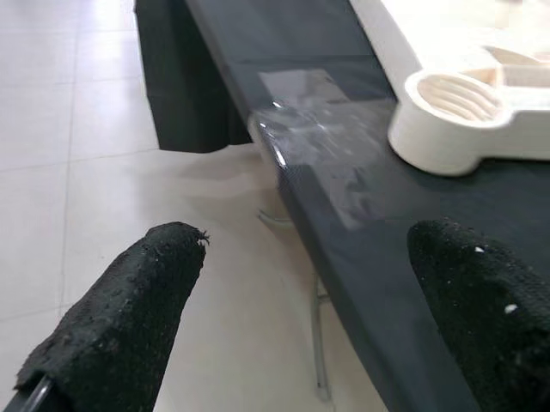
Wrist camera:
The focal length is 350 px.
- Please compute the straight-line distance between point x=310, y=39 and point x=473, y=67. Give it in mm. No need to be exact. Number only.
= 131
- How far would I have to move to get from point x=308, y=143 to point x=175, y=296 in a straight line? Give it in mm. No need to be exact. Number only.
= 149
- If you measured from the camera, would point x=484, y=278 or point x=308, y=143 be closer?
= point x=484, y=278
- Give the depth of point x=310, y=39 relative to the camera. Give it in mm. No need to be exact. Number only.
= 296
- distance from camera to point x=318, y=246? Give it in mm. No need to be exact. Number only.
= 170
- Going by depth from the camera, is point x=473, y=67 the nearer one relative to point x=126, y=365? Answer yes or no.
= No
